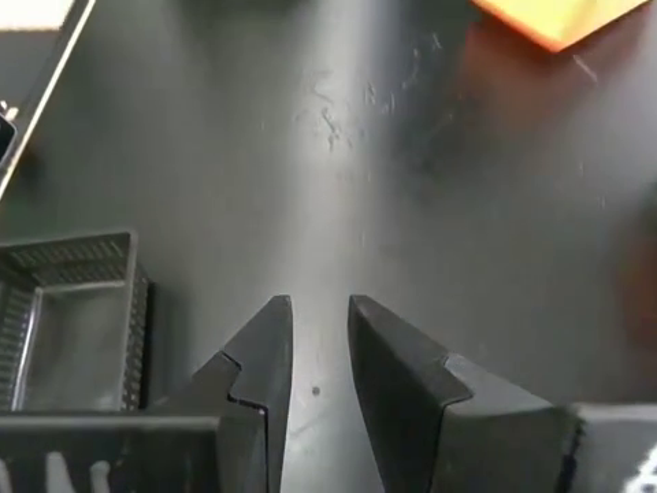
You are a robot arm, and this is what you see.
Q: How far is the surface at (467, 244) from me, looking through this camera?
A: Approximately 31.1 centimeters
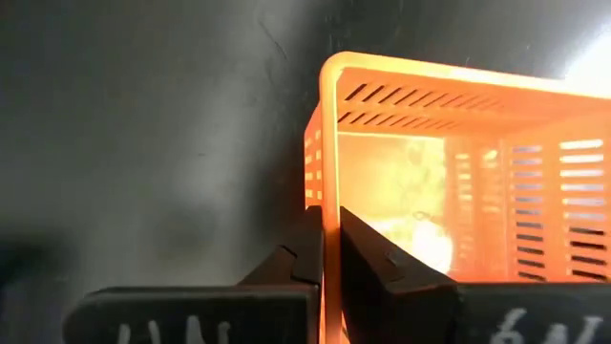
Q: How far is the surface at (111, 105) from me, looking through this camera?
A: Approximately 17.1 centimeters
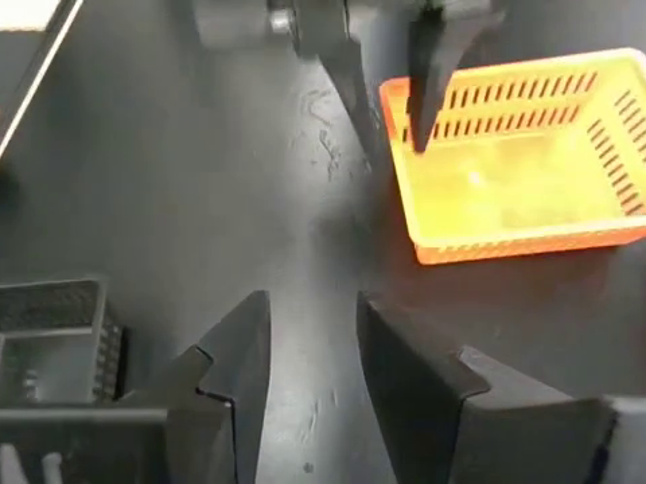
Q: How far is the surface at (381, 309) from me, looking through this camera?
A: Approximately 9.2 centimeters
